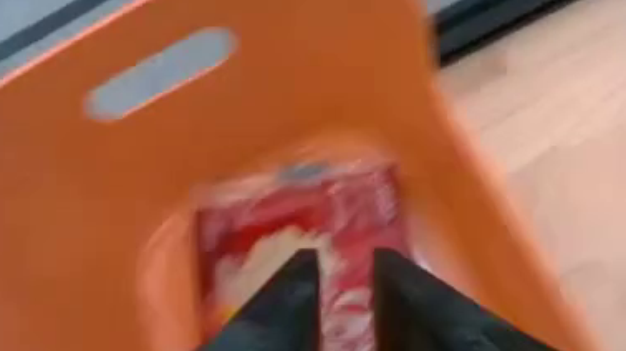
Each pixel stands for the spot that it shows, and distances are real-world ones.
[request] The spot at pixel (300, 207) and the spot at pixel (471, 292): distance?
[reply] Approx. 0.082 m.
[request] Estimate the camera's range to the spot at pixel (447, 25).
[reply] Approx. 0.257 m.
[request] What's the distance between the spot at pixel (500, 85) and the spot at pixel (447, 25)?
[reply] Approx. 0.038 m.
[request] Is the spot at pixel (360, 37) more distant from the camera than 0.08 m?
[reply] Yep.
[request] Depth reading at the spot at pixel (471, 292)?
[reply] Approx. 0.227 m.
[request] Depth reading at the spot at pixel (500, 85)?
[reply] Approx. 0.259 m.
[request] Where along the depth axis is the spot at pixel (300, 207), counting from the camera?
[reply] Approx. 0.244 m.
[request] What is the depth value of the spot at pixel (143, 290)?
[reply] Approx. 0.247 m.
